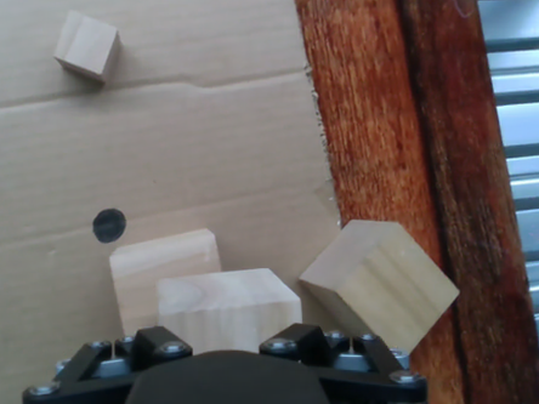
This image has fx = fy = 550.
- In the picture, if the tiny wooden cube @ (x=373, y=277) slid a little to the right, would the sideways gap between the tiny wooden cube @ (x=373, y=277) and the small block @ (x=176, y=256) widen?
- yes
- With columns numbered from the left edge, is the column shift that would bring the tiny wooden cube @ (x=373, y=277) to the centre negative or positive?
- negative
